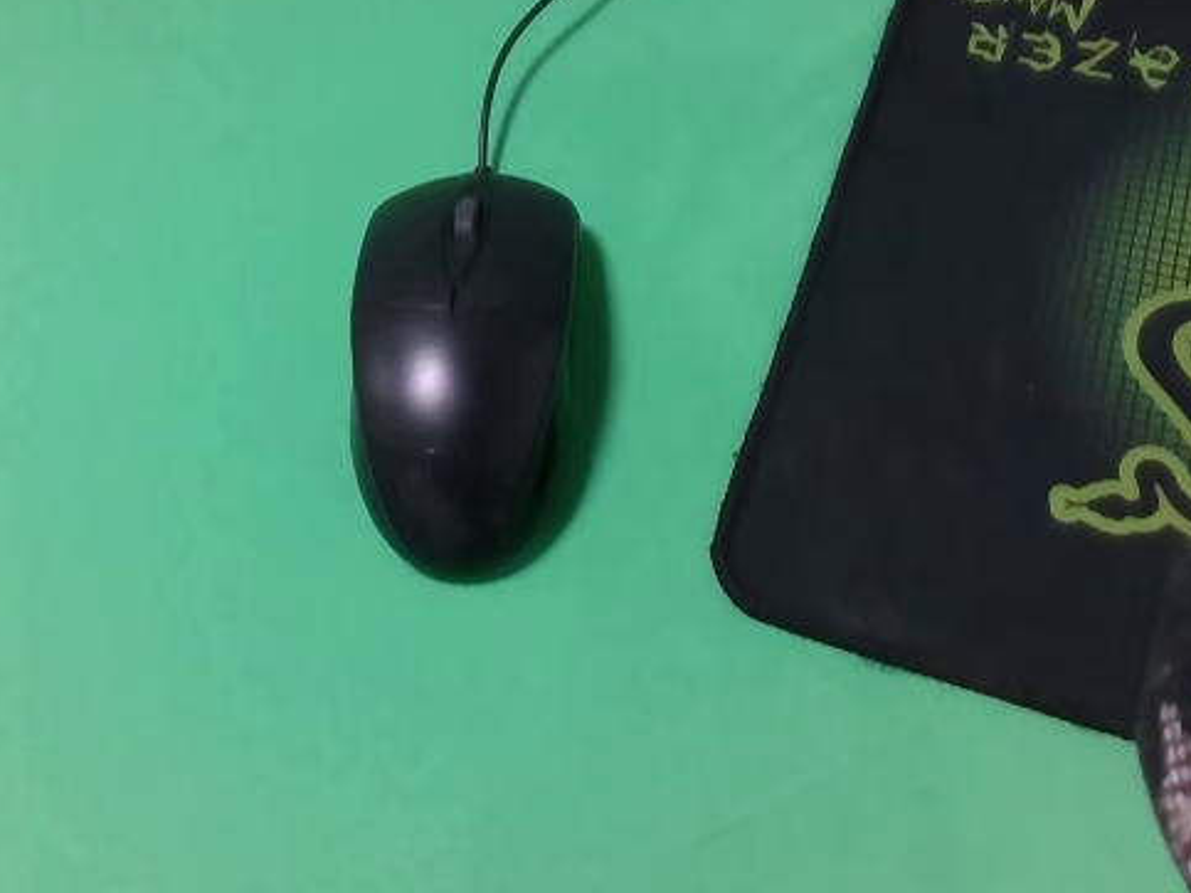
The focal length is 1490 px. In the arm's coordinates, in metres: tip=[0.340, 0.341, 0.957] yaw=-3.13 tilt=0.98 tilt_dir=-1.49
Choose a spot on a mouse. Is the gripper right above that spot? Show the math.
Mouse: at (464, 373)
Where the gripper would land: below the picture
Gap right in the picture ≈ -0.021 m
Gap up in the picture ≈ 0.139 m
Picture right, in the arm's axes = (cos(yaw), sin(yaw)) = (cos(-3.13), sin(-3.13)) = (-1.000, -0.012)
Picture up, in the arm's axes = (-sin(yaw), cos(yaw)) = (0.012, -1.000)
Move = gap right × picture right + gap up × picture up = -0.021 × (-1.000, -0.012) + 0.139 × (0.012, -1.000) = (0.023, -0.139) m
New position = tip + move = (0.340, 0.341) + (0.023, -0.139) = (0.363, 0.202) m
Length of the move = √(0.023² + (-0.139)²) = 0.141 m
Lined up (within 0.02 m)? 0.141 ≥ 0.02, so no
